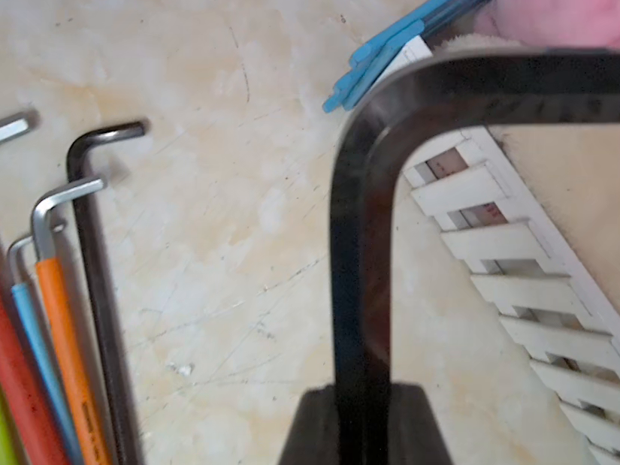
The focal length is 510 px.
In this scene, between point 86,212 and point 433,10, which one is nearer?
point 433,10

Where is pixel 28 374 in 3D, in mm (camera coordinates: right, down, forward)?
(-138, 63, 280)

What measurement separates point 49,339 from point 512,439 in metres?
0.28

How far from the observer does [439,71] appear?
0.254 ft

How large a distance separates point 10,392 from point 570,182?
0.29 metres

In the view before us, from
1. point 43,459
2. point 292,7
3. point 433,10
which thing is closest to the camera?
point 433,10

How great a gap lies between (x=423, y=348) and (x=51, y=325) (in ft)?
0.69

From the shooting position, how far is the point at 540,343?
30.1 cm

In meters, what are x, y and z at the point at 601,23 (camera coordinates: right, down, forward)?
(0.147, -0.097, 0.229)

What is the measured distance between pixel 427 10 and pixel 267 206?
145 mm

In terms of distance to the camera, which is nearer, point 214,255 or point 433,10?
point 433,10

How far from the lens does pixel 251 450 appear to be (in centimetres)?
30.7

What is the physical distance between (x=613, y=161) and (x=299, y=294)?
18.6 cm

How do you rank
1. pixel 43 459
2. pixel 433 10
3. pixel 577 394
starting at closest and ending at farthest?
pixel 433 10 → pixel 43 459 → pixel 577 394

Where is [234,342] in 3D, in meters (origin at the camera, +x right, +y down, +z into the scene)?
(-0.041, 0.056, 0.308)

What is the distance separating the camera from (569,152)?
22.9cm

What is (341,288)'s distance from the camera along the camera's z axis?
0.09 metres

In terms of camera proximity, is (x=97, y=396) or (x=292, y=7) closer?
(x=97, y=396)

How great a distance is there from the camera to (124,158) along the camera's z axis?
0.30 m

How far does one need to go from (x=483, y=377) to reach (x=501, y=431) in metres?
0.03

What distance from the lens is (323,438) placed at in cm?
8.5

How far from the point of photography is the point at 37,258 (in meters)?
0.28

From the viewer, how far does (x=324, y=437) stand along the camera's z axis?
0.279 ft
